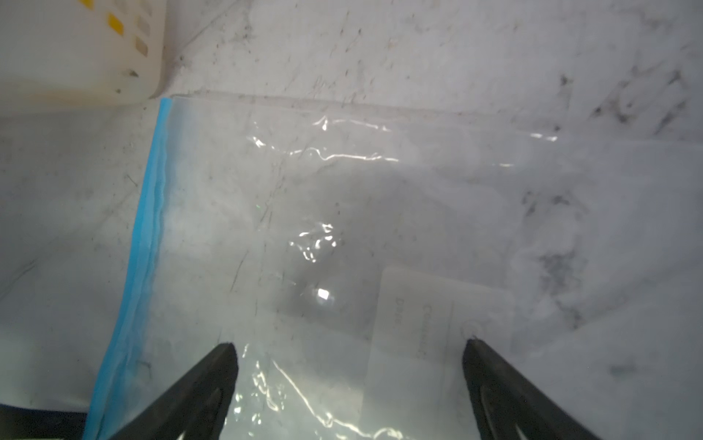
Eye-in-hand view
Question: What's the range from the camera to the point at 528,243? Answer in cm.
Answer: 9.7 cm

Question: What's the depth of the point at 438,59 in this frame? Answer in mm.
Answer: 110 mm

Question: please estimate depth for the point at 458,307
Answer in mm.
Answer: 101 mm

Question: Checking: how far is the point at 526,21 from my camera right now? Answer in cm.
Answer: 10.3 cm

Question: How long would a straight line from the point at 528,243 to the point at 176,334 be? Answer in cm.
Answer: 17.5 cm

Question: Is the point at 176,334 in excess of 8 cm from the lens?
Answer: yes

